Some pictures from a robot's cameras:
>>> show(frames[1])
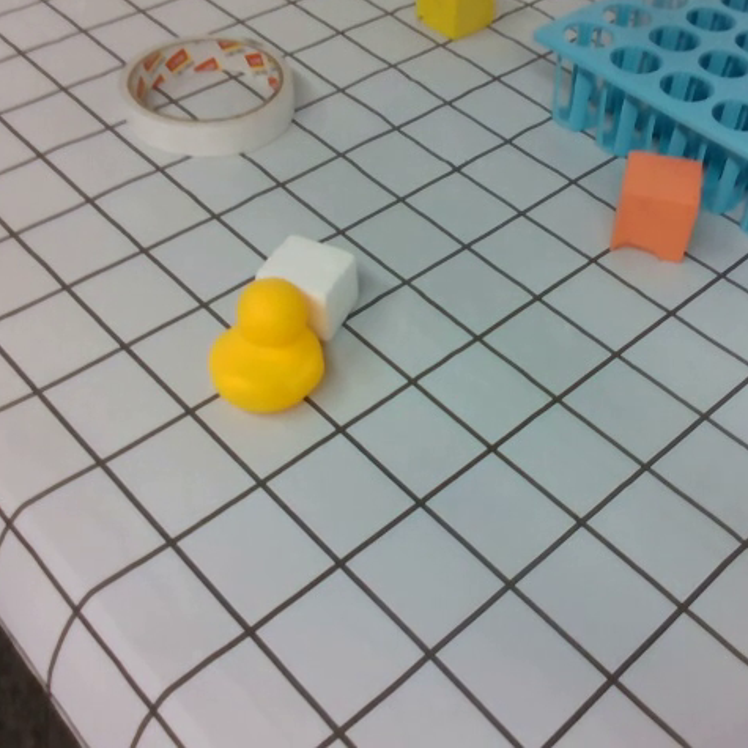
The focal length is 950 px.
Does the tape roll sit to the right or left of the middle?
left

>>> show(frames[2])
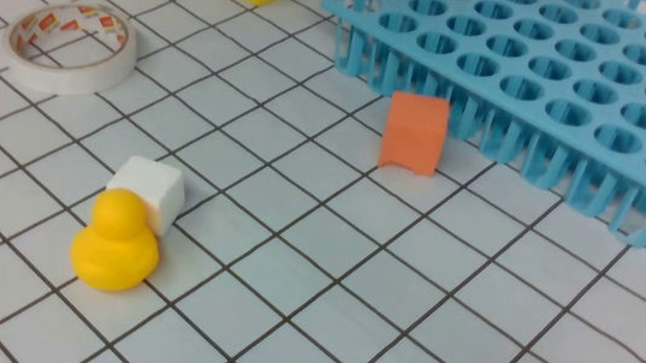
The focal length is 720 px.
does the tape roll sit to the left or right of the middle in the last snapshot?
left

